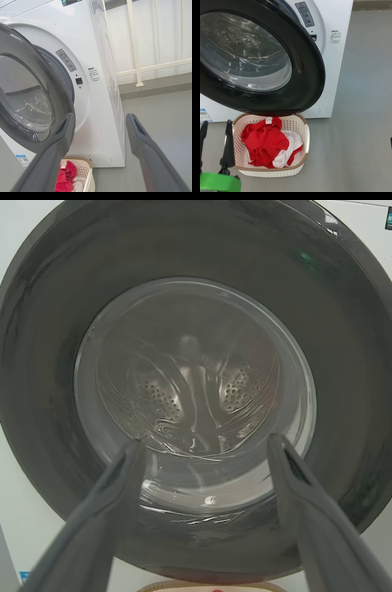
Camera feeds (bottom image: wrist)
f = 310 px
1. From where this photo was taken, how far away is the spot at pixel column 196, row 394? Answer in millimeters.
Close to 418 millimeters.
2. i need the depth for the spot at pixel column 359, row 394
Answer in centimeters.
Estimated at 28.7 centimeters.
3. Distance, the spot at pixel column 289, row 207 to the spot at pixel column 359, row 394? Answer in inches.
Around 6.9 inches.
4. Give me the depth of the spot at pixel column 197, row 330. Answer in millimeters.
The depth is 377 millimeters.
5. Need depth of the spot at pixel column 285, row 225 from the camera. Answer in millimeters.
About 237 millimeters from the camera.
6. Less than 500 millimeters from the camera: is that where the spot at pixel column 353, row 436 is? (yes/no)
Yes
